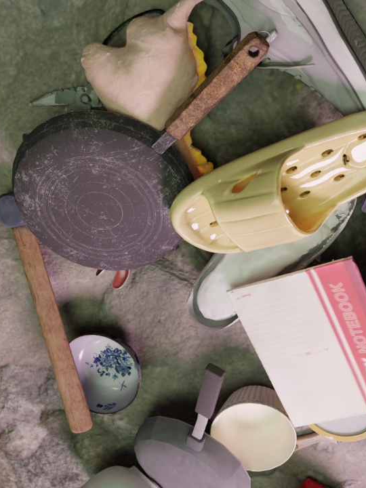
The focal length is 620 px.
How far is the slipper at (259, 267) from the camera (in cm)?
73.1
